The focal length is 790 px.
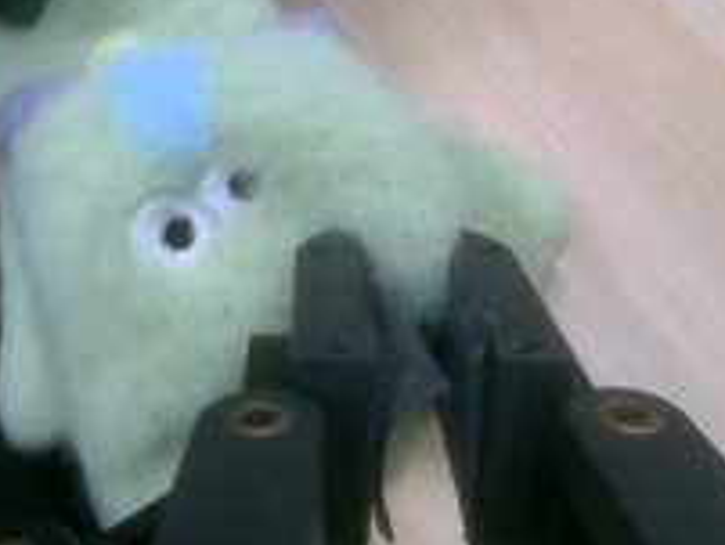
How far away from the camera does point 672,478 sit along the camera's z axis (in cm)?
6.4

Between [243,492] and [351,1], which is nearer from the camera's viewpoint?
[243,492]

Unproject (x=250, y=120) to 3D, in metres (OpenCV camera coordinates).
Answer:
(-0.014, -0.019, 0.097)

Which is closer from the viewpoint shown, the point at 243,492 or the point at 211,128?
the point at 243,492

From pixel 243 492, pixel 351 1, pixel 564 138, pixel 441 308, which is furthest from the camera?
pixel 351 1

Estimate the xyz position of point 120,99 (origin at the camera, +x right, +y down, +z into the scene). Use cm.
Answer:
(-3.4, -2.4, 10.8)

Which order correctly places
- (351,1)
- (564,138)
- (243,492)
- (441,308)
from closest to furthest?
(243,492), (441,308), (564,138), (351,1)

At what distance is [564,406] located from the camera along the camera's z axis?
0.074 m

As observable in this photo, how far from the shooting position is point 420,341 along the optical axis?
0.093 metres

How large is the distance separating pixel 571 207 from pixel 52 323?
0.439 feet

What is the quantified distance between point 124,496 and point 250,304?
2.9cm

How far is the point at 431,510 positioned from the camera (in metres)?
0.172

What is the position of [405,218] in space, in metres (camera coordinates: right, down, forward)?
(0.005, -0.007, 0.098)

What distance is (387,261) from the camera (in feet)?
0.317

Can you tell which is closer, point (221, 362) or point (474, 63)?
point (221, 362)

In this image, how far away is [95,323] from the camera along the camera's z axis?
9.9 centimetres

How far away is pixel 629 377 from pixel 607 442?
120 mm

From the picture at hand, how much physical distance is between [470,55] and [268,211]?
13.8 centimetres

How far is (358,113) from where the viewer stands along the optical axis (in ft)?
0.324

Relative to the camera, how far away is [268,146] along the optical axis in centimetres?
9.7

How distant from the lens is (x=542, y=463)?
3.03 inches

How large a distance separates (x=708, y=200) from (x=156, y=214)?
5.87 inches
